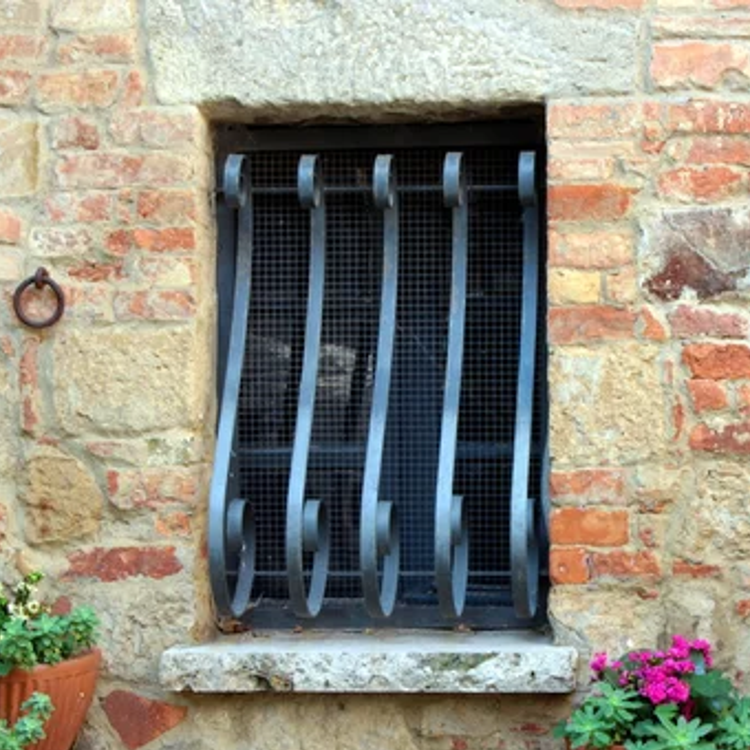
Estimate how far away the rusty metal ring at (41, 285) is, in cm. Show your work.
Edges: (17, 320), (60, 285)
True span ≈ 12.4 cm
Span in pixels = √((60 − 17)² + (320 − 285)²) = 55 px
Focal length ≈ 1480 px
Depth = focal length × true span / span in pixels = 1480 × 12.4 / 55 = 333.7 cm
